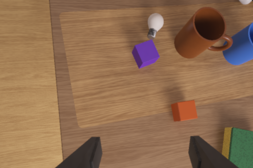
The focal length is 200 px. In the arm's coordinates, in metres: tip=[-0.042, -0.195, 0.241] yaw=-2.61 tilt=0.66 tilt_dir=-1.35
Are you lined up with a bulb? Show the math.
Bulb: pixel (154, 24)
Spot straight below the gripper: (115, 133)
Gap right in the picture ≈ 0.077 m
Gap up in the picture ≈ 0.219 m
Picture right, in the arm's axes = (cos(yaw), sin(yaw)) = (cos(-2.61), sin(-2.61)) = (-0.862, -0.507)
Picture up, in the arm's axes = (-sin(yaw), cos(yaw)) = (0.507, -0.862)
Move = gap right · picture right + gap up · picture up = 0.077 · (-0.862, -0.507) + 0.219 · (0.507, -0.862) = (0.045, -0.228) m
New position = tip + move = (-0.042, -0.195) + (0.045, -0.228) = (0.003, -0.423) m
Length of the move = √(0.045² + (-0.228)²) = 0.232 m
Lined up (within 0.02 m)? 0.232 ≥ 0.02, so no
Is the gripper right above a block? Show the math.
Block: pixel (184, 111)
Spot straight below the gripper: (115, 133)
Gap right in the picture ≈ 0.131 m
Gap up in the picture ≈ 0.043 m
Picture right, in the arm's axes = (cos(yaw), sin(yaw)) = (cos(-2.61), sin(-2.61)) = (-0.862, -0.507)
Picture up, in the arm's axes = (-sin(yaw), cos(yaw)) = (0.507, -0.862)
Move = gap right · picture right + gap up · picture up = 0.131 · (-0.862, -0.507) + 0.043 · (0.507, -0.862) = (-0.091, -0.103) m
New position = tip + move = (-0.042, -0.195) + (-0.091, -0.103) = (-0.133, -0.298) m
Length of the move = √((-0.091)² + (-0.103)²) = 0.137 m
Lined up (within 0.02 m)? 0.137 ≥ 0.02, so no
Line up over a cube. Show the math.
Cube: pixel (145, 53)
Spot straight below the gripper: (115, 133)
Gap right in the picture ≈ 0.054 m
Gap up in the picture ≈ 0.153 m
Picture right, in the arm's axes = (cos(yaw), sin(yaw)) = (cos(-2.61), sin(-2.61)) = (-0.862, -0.507)
Picture up, in the arm's axes = (-sin(yaw), cos(yaw)) = (0.507, -0.862)
Move = gap right · picture right + gap up · picture up = 0.054 · (-0.862, -0.507) + 0.153 · (0.507, -0.862) = (0.031, -0.159) m
New position = tip + move = (-0.042, -0.195) + (0.031, -0.159) = (-0.011, -0.354) m
Length of the move = √(0.031² + (-0.159)²) = 0.162 m
Already lined up (within 0.02 m)? 0.162 ≥ 0.02, so no
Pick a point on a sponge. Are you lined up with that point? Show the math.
Sponge: pixel (244, 152)
Spot straight below the gripper: (115, 133)
Gap right in the picture ≈ 0.266 m
Gap up in the picture ≈ -0.041 m
Picture right, in the arm's axes = (cos(yaw), sin(yaw)) = (cos(-2.61), sin(-2.61)) = (-0.862, -0.507)
Picture up, in the arm's axes = (-sin(yaw), cos(yaw)) = (0.507, -0.862)
Move = gap right · picture right + gap up · picture up = 0.266 · (-0.862, -0.507) + (-0.041) · (0.507, -0.862) = (-0.250, -0.100) m
New position = tip + move = (-0.042, -0.195) + (-0.250, -0.100) = (-0.292, -0.295) m
Length of the move = √((-0.250)² + (-0.100)²) = 0.269 m
Lined up (within 0.02 m)? 0.269 ≥ 0.02, so no
